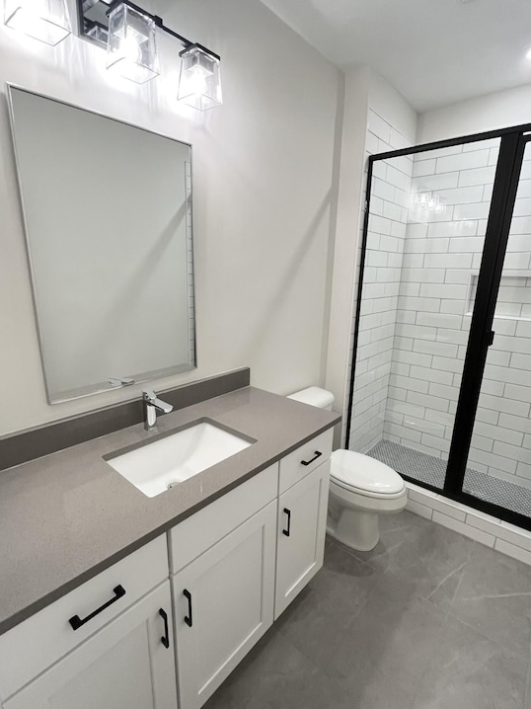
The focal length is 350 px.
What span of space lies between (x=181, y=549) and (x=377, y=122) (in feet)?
7.57

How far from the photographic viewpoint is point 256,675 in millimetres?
1277

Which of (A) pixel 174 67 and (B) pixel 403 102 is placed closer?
(A) pixel 174 67

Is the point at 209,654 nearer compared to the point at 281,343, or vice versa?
the point at 209,654

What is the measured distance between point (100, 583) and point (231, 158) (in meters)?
1.49

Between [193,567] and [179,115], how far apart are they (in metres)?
1.45

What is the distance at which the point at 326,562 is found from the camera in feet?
5.85

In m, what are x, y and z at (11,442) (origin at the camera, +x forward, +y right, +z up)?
(0.98, -0.72, -0.25)

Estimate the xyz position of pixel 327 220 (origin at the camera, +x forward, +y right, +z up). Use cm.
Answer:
(206, 36, 78)

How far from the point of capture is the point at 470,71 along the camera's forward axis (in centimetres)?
195

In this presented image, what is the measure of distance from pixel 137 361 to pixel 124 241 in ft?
1.40

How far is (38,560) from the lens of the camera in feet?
2.29

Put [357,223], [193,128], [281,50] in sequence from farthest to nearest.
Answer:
[357,223], [281,50], [193,128]

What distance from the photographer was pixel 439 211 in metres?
2.51

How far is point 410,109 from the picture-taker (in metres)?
2.37

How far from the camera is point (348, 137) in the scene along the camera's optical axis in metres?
2.00

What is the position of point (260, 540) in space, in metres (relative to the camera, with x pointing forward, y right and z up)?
(1.17, -0.02, -0.61)

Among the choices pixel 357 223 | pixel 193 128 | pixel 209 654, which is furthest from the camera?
pixel 357 223

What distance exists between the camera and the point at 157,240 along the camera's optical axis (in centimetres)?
128

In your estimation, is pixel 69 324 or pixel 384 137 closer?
pixel 69 324

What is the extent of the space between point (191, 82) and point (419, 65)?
141 centimetres

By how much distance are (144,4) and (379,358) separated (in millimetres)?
2288

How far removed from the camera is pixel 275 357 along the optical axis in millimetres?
1887
